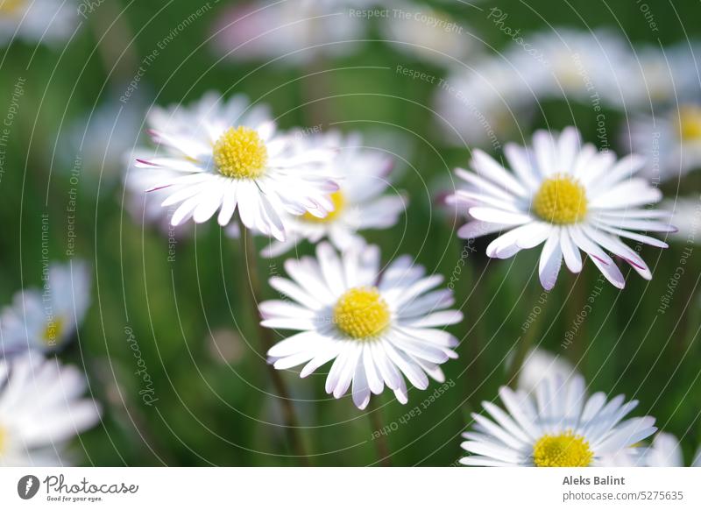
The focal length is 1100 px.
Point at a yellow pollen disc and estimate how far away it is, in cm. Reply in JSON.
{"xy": [562, 451], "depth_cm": 11.5}
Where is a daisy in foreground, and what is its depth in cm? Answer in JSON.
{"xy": [562, 204], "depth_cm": 11.9}
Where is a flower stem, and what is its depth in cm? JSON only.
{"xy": [266, 346], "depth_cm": 12.3}
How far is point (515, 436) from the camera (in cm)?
11.5
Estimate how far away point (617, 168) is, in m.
0.125
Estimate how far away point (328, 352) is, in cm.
11.3
